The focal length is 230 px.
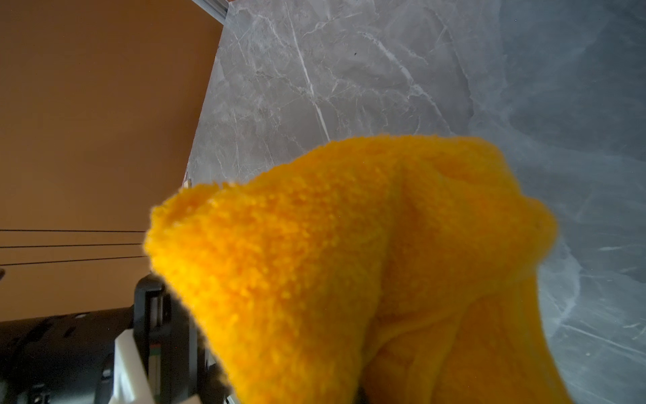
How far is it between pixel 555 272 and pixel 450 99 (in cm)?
17.9

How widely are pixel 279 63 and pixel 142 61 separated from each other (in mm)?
371

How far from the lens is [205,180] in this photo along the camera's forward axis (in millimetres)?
562

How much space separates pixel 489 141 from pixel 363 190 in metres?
0.235

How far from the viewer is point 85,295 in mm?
599

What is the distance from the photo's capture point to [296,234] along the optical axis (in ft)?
0.179

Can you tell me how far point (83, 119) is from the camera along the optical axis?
502 mm

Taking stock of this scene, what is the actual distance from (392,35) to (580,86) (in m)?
0.203

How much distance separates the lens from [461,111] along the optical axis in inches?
9.63

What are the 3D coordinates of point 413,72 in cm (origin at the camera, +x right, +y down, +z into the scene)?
(12.1, -14.5, 28.2)

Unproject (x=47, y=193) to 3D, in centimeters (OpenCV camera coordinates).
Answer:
(-58.9, -0.8, 49.5)

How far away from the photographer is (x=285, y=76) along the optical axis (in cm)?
42.7

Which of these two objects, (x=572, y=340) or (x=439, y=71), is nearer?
(x=572, y=340)

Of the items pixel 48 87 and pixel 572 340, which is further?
pixel 48 87

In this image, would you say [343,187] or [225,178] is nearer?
[343,187]

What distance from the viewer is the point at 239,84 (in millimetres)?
524

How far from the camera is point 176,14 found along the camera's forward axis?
1.873 feet

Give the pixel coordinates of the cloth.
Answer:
(349, 262)
